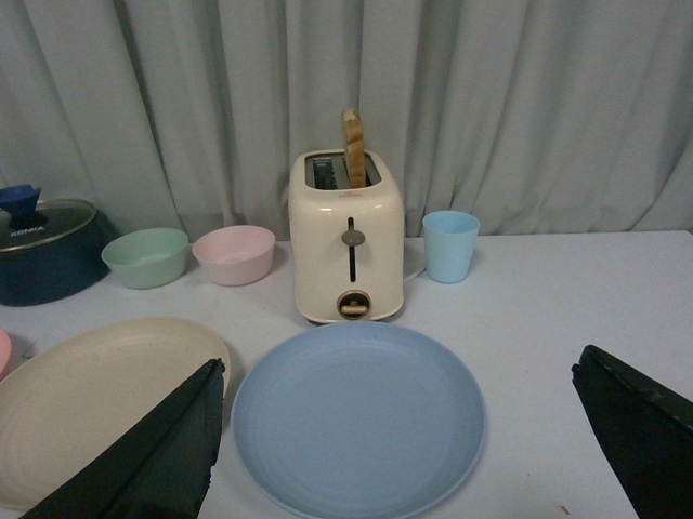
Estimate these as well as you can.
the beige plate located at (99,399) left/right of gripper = left
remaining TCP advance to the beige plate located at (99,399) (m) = 0.227
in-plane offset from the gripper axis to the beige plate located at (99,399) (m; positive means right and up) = (-0.257, -0.262)
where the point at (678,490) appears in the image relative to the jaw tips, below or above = below
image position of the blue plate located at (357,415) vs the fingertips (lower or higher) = lower
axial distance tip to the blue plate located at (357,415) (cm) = 20.3
